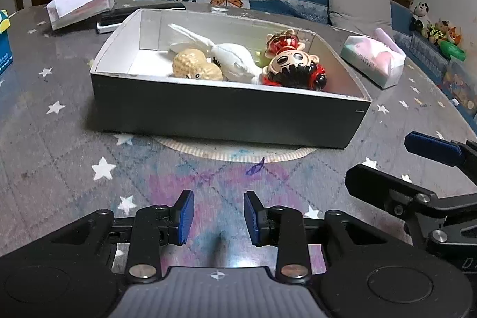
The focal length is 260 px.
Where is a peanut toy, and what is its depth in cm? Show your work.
Position in the image: (196, 66)
Endpoints: (172, 61), (217, 66)
Apparent size = √((217 − 172)² + (66 − 61)²) = 45 px
Physical size ≈ 5.5 cm
Depth = focal length × physical size ÷ apparent size = 260 × 5.5 ÷ 45 = 31.8 cm
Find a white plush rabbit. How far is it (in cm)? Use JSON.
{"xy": [231, 56], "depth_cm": 30.9}
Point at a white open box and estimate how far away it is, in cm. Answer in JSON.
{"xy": [234, 112], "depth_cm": 23.6}
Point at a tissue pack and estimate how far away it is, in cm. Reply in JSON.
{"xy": [374, 59], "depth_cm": 41.3}
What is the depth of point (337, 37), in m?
0.590
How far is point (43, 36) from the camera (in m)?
0.397
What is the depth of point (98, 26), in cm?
40.9
